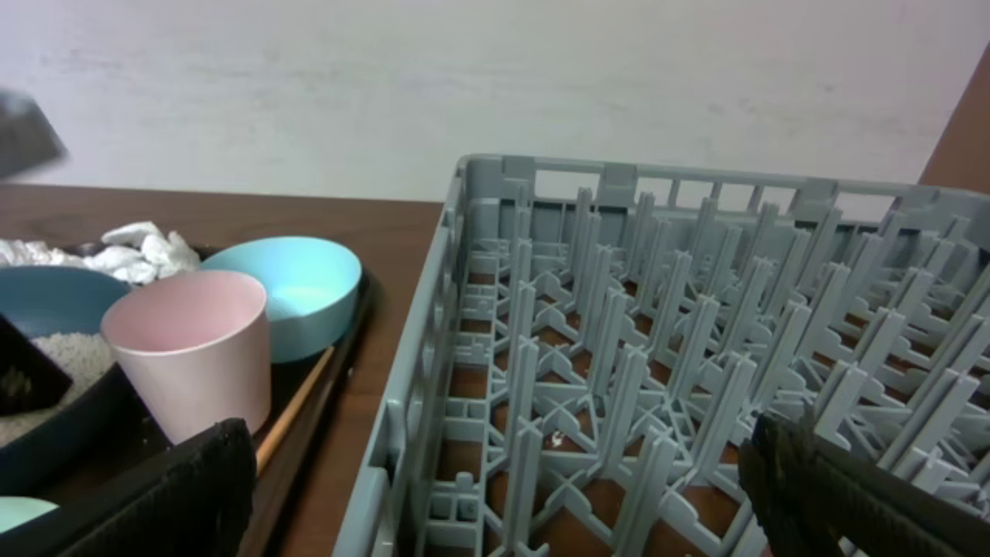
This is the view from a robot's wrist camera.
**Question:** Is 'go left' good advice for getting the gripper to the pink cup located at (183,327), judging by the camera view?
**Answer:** yes

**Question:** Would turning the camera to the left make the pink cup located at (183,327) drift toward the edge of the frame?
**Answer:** no

